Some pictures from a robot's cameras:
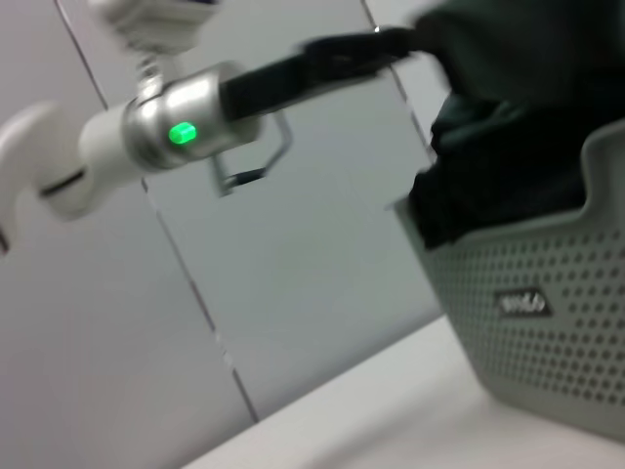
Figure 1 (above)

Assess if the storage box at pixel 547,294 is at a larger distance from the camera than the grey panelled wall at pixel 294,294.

No.

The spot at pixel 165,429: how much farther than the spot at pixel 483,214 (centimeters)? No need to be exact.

33 cm behind.

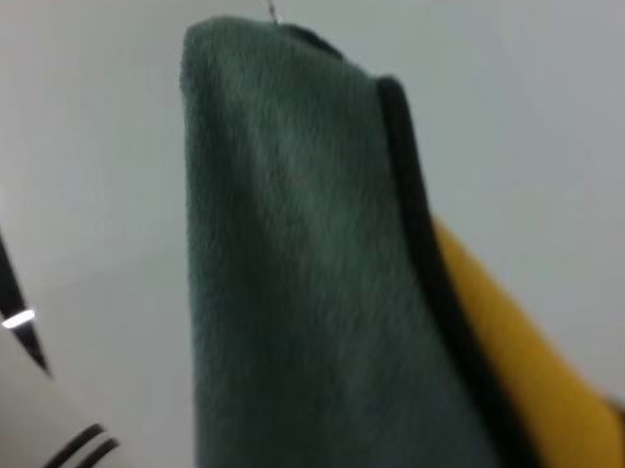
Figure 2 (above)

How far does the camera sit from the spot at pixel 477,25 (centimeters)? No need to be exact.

Approximately 86 cm.

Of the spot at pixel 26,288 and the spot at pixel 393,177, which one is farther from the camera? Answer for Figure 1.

That would be the spot at pixel 393,177.

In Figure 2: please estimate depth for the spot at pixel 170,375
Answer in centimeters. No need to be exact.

The camera is 79 cm from the spot at pixel 170,375.

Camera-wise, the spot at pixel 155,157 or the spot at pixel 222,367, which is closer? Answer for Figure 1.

That's the spot at pixel 155,157.

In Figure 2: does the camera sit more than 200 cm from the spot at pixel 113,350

No.

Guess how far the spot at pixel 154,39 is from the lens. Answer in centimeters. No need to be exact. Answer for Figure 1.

I'd say 44 cm.

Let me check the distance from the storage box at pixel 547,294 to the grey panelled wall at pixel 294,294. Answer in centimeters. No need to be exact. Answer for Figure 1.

The distance is about 47 cm.

